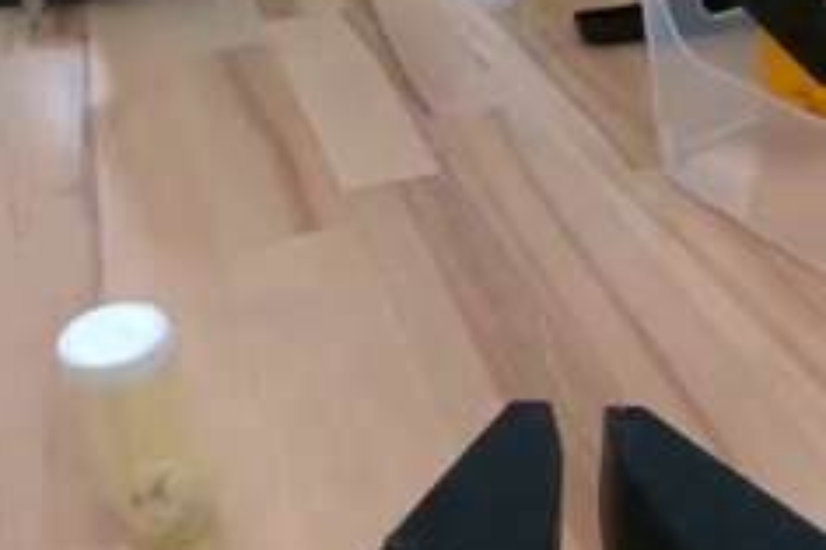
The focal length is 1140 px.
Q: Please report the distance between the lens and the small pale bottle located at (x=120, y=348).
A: Close to 0.272 meters.
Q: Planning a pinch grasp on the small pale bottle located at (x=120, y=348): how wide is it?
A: 0.024 meters
